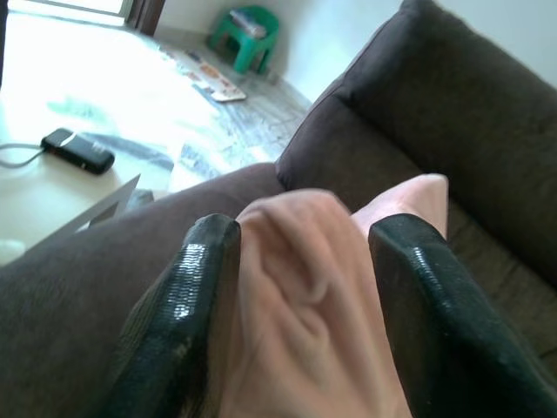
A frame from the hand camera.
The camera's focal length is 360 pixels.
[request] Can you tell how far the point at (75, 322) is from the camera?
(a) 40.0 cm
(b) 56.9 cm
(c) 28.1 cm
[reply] (c) 28.1 cm
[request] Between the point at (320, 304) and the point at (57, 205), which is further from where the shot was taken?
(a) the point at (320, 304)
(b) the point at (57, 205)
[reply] (b) the point at (57, 205)
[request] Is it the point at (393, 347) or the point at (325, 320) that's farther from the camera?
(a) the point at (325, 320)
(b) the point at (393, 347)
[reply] (a) the point at (325, 320)
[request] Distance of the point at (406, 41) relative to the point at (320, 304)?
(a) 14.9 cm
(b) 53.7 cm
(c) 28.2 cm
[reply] (b) 53.7 cm
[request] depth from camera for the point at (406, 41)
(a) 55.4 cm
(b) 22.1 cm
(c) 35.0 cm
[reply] (a) 55.4 cm
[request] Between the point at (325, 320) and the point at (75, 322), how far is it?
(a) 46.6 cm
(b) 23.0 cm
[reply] (b) 23.0 cm
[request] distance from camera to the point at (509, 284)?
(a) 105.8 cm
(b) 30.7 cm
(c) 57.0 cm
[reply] (c) 57.0 cm
